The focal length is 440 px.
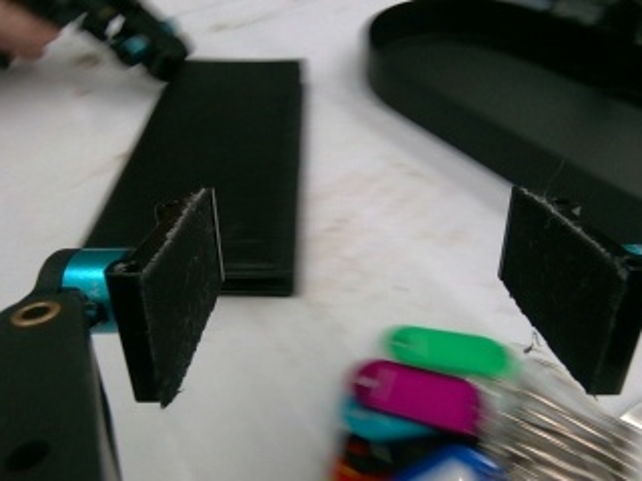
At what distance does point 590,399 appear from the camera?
0.510ft

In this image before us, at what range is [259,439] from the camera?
147 mm

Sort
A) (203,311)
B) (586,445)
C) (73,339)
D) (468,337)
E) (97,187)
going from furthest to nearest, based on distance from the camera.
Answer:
(97,187) > (468,337) > (586,445) > (203,311) > (73,339)

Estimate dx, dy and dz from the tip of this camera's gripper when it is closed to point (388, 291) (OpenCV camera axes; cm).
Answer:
(1.9, 1.6, 7.6)

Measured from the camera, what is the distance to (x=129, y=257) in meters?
0.079

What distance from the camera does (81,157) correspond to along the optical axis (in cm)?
25.7

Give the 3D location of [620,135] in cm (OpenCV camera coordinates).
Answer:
(18.9, -6.6, 27.0)

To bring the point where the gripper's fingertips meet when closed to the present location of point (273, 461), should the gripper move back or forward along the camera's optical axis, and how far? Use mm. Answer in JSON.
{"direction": "forward", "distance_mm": 29}

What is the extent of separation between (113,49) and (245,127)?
0.108 m

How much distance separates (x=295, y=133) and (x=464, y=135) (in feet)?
0.318

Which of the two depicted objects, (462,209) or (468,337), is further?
(462,209)

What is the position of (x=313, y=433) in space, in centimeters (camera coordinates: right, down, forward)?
(-0.2, 6.6, 14.8)

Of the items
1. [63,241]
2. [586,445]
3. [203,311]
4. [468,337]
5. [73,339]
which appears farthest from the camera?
[63,241]

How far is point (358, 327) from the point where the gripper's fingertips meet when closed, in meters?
0.070

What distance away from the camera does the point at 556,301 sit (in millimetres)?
89

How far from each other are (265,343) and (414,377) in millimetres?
58

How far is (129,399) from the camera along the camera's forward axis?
15.7cm

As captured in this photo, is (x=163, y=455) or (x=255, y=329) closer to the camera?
(x=163, y=455)

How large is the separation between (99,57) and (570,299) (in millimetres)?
381

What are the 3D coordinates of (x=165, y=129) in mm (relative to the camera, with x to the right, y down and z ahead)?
(-93, -67, 262)

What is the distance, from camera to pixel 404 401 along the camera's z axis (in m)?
0.145

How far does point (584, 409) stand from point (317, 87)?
0.252 m

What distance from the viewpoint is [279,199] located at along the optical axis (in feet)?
0.713

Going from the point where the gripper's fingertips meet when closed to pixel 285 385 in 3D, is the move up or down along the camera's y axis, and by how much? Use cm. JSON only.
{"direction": "down", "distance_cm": 4.7}

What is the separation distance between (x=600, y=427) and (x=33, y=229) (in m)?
0.257

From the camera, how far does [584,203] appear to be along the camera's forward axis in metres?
0.205

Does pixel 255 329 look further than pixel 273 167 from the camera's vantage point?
No
